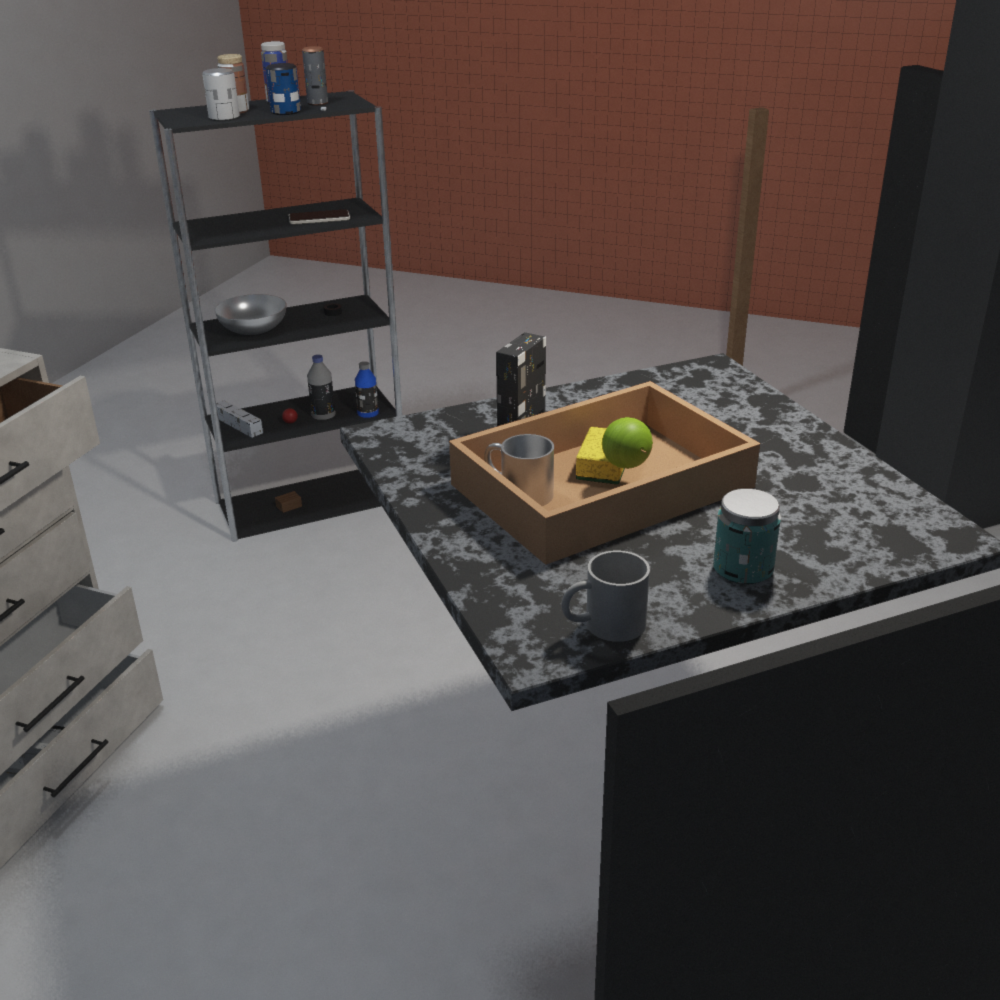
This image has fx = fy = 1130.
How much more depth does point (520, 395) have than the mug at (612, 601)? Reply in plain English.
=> Close to 0.38 metres.
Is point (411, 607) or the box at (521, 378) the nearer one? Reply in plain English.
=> Should be the box at (521, 378).
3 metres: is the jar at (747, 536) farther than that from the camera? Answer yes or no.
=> no
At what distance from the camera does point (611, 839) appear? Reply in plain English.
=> The depth is 1.07 metres.
